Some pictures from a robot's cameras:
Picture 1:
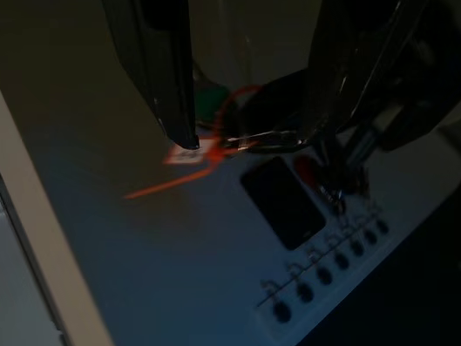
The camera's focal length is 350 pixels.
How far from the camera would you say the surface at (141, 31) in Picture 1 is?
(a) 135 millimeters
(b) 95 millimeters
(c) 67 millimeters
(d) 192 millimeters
(c)

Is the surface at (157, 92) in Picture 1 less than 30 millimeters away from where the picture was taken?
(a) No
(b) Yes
(a)

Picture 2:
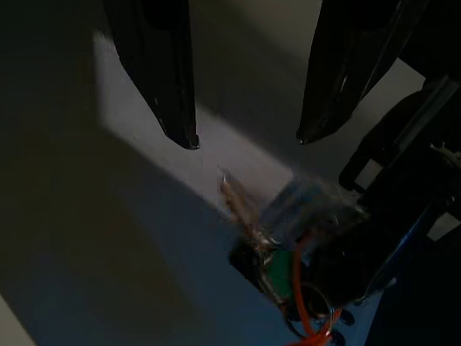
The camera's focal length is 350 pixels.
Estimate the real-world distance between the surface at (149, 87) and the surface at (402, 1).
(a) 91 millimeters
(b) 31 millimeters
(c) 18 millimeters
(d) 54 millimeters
(d)

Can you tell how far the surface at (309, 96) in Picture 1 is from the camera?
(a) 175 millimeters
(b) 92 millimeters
(b)

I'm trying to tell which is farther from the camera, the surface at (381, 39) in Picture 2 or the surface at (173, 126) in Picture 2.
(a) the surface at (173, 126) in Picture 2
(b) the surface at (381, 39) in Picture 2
(a)

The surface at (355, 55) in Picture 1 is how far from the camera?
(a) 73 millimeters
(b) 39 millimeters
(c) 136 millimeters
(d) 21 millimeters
(a)

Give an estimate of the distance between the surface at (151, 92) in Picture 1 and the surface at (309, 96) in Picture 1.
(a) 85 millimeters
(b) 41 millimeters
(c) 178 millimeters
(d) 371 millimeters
(b)

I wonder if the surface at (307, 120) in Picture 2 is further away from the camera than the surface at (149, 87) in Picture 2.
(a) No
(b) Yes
(b)

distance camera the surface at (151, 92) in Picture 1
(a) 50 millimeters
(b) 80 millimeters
(b)

